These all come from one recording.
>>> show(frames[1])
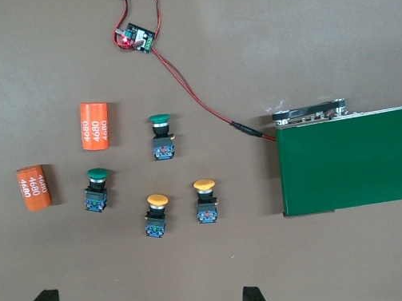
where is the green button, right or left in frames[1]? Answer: left
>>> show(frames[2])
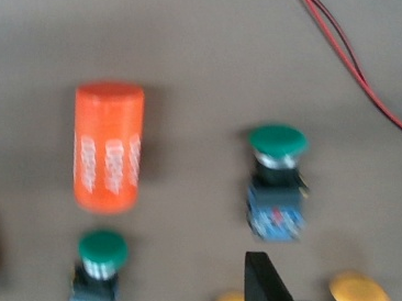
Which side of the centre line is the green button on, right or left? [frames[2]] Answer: right
